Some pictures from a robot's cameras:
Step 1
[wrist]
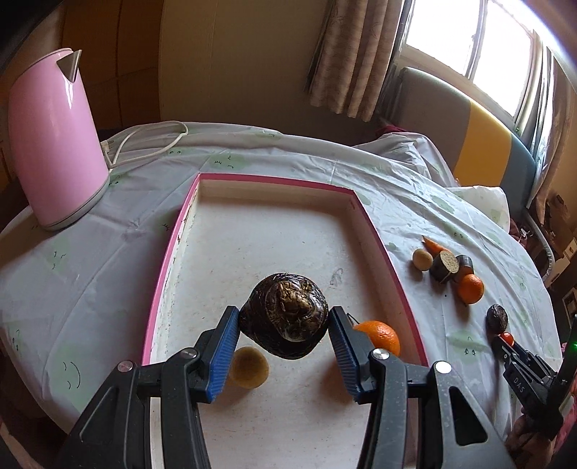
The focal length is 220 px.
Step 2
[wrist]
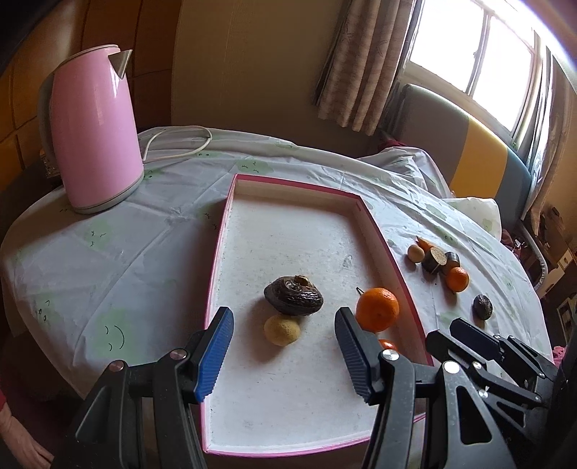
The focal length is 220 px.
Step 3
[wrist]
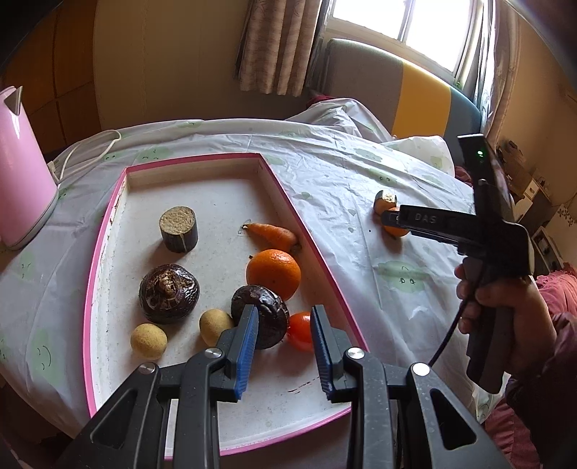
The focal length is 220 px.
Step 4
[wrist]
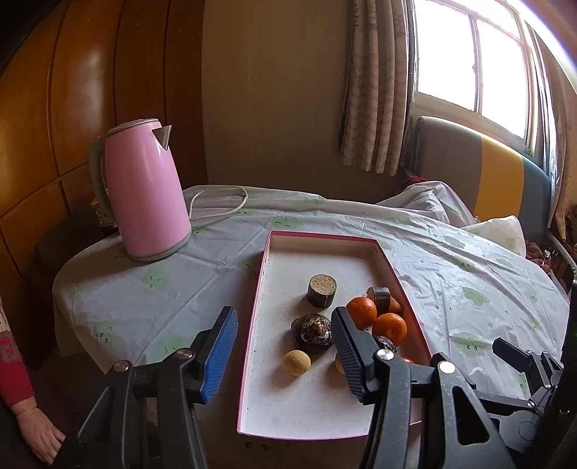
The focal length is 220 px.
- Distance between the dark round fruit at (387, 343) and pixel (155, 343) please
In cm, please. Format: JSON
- {"value_cm": 25.7}
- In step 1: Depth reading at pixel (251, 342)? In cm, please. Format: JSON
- {"value_cm": 14.9}
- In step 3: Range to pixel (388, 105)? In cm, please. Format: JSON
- {"value_cm": 84.8}
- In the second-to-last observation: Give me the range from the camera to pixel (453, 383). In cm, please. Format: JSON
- {"value_cm": 14.1}
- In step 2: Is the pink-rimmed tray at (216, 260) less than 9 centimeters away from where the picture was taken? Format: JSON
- {"value": false}
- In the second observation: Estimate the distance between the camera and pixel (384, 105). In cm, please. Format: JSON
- {"value_cm": 83.3}
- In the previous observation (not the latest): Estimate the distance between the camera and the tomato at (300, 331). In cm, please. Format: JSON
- {"value_cm": 14.0}
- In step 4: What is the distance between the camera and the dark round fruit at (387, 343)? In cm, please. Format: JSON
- {"value_cm": 18.7}
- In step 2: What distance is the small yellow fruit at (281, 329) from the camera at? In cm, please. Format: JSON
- {"value_cm": 15.8}
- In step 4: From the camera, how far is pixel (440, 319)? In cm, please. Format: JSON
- {"value_cm": 25.4}
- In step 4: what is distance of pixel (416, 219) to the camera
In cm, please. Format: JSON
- {"value_cm": 48.7}
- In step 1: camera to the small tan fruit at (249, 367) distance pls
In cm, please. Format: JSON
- {"value_cm": 11.8}
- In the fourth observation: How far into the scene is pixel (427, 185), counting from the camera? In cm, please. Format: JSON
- {"value_cm": 74.6}
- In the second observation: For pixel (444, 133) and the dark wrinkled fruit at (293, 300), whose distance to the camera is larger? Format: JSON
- {"value": "pixel (444, 133)"}
